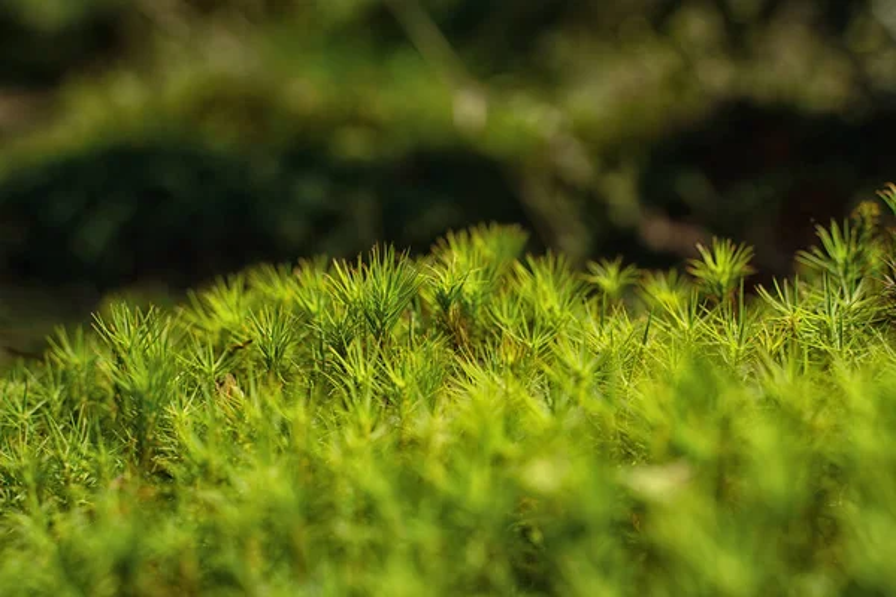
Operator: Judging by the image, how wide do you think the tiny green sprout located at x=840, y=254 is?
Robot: about 1.5 cm
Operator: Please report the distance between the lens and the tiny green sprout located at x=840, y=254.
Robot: about 30.3 cm
